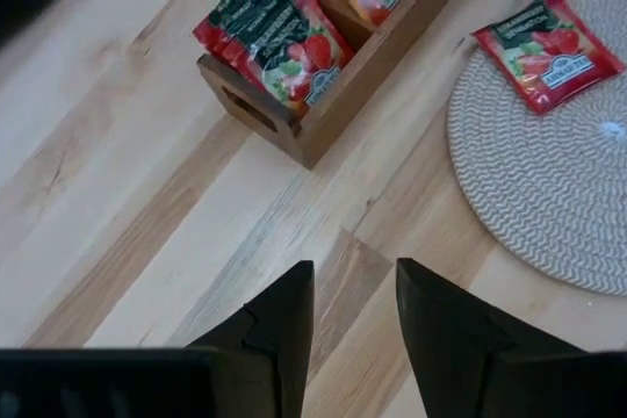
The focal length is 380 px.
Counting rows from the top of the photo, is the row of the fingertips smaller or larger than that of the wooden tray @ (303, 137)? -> The row number is larger for the fingertips.
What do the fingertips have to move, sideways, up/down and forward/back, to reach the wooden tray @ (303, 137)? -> I'd say 0.021 metres left, 0.023 metres up and 0.117 metres forward.
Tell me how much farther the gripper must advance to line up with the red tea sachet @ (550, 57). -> Looks like 0.164 metres.
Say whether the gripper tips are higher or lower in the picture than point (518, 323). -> The gripper tips are higher in the picture.
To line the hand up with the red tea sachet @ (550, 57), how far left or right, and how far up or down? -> Shift it 0.136 metres right and 0.067 metres up.
